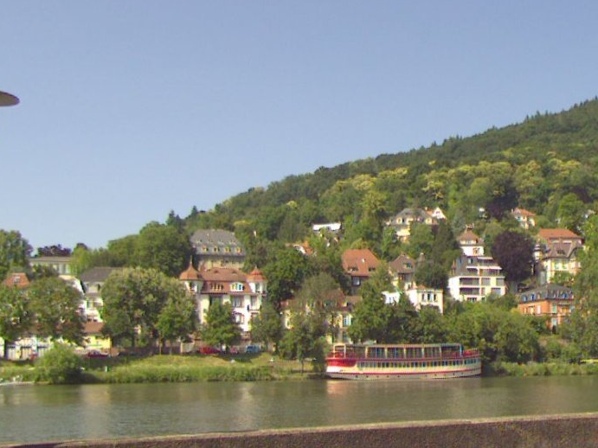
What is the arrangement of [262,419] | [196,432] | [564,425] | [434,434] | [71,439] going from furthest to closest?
[564,425], [434,434], [262,419], [196,432], [71,439]

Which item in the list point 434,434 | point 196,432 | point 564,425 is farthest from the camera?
point 564,425

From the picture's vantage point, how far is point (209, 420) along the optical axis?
9.69 m

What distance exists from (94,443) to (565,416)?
6552 mm

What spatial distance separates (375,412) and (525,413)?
2.27 meters

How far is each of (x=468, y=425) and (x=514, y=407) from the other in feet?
2.62

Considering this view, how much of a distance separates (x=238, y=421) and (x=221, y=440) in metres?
0.49

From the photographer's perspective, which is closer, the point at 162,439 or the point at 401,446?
the point at 162,439

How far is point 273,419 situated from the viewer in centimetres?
1003

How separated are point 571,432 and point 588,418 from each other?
40cm

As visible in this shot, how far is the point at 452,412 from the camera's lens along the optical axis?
1090 centimetres

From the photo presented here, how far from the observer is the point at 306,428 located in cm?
995

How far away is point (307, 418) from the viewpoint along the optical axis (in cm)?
1031

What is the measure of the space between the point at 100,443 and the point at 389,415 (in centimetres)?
356

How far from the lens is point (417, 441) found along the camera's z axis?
418 inches

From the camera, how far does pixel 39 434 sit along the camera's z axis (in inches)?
348

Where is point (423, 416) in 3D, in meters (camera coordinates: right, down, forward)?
(1.60, 2.37, 10.66)

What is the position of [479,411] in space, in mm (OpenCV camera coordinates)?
(2439, 2418, 11116)

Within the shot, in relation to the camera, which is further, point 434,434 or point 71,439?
point 434,434

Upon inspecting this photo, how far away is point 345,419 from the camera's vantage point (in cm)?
1023

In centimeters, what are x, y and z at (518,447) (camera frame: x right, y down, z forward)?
(304, 296, 1129)

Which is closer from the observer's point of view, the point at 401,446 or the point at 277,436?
the point at 277,436

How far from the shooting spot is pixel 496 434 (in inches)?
439
